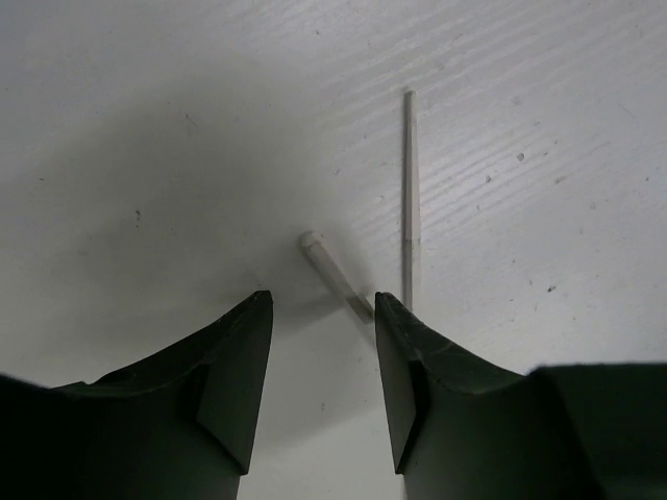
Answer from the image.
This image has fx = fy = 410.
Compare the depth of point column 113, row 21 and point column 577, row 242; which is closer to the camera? point column 113, row 21
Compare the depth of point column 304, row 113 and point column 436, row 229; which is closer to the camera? point column 304, row 113
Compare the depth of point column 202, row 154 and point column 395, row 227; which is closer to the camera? point column 202, row 154
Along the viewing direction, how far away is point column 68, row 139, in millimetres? 116mm
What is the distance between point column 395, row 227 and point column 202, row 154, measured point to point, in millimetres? 68mm
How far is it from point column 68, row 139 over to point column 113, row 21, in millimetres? 35mm
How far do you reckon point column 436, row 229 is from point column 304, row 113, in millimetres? 62mm
